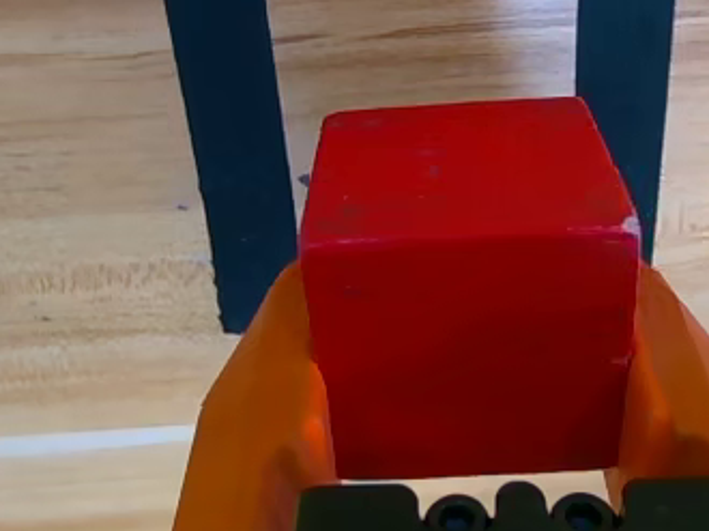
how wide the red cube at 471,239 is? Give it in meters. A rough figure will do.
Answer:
About 0.04 meters.
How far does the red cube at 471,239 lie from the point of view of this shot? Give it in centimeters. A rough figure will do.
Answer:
Approximately 10 centimeters.
